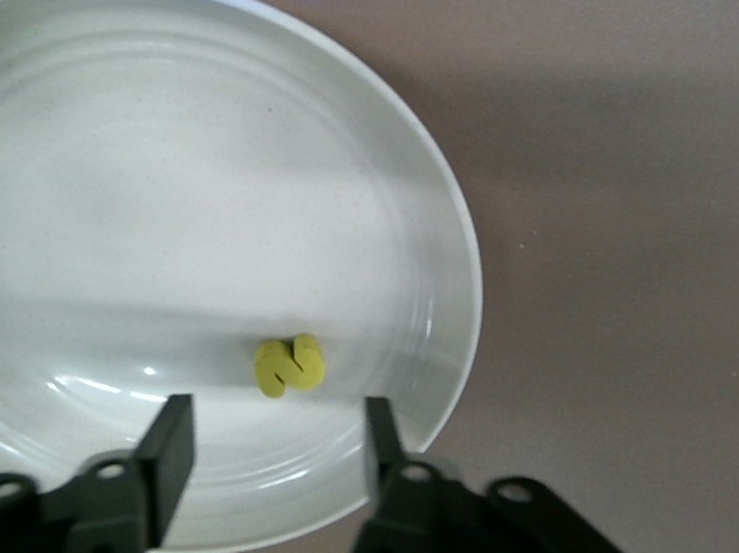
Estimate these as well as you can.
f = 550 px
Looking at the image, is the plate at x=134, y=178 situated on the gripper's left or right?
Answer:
Left
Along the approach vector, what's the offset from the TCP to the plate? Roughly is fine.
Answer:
About 11 mm
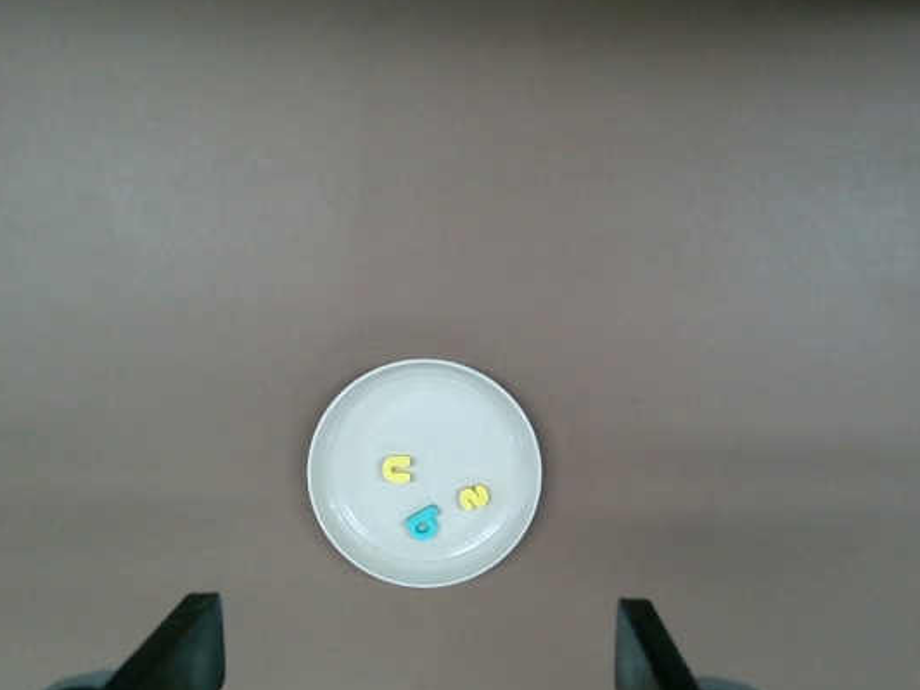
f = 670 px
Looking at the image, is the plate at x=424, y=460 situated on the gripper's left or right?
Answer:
Left
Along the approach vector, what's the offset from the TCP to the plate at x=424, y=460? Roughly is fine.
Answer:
About 417 mm
